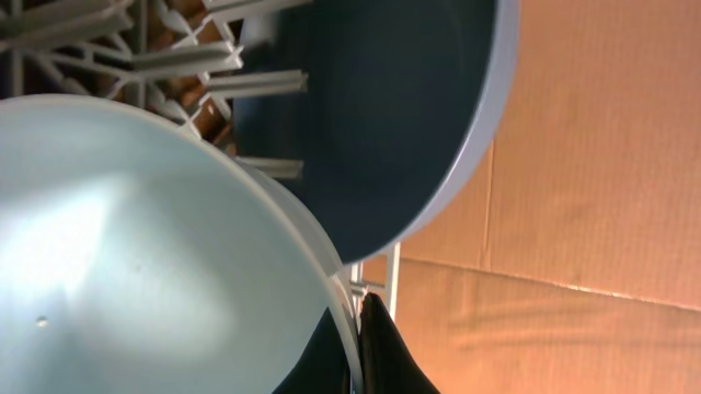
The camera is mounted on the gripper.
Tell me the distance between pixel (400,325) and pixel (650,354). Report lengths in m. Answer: 0.264
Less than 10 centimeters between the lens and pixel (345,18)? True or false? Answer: false
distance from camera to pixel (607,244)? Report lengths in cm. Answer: 35.8
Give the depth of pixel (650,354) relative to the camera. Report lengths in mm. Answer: 352
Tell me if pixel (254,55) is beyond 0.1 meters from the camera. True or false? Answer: true
